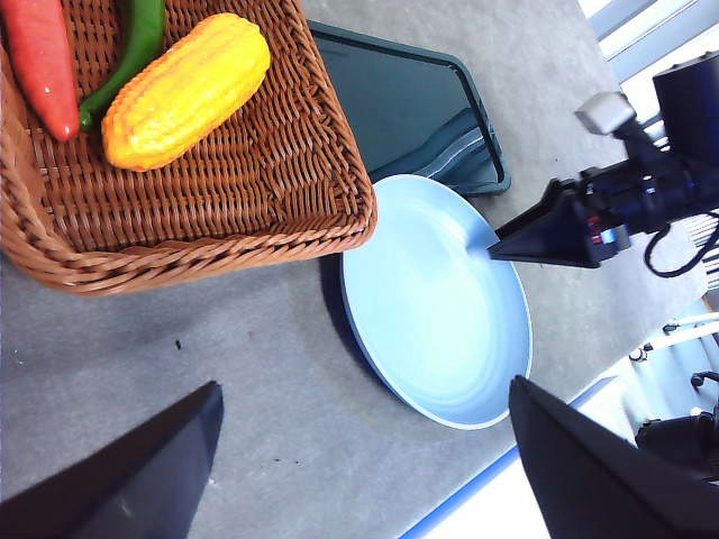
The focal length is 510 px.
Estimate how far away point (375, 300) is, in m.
0.370
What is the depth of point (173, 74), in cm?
26.7
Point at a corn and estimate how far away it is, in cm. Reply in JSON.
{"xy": [214, 70], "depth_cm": 28.0}
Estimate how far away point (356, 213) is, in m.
0.309
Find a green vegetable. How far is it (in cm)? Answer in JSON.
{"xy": [143, 17], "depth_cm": 28.5}
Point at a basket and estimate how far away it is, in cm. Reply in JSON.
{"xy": [273, 190], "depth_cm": 33.2}
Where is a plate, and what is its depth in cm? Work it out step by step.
Location: (438, 311)
Edge pixels: (376, 184), (495, 422)
Apparent span = √((495 − 376)² + (422 − 184)²) = 266 px
Physical span ≈ 19.7 cm
Depth = focal length × physical span / apparent span = 510 × 19.7 / 266 = 37.8 cm
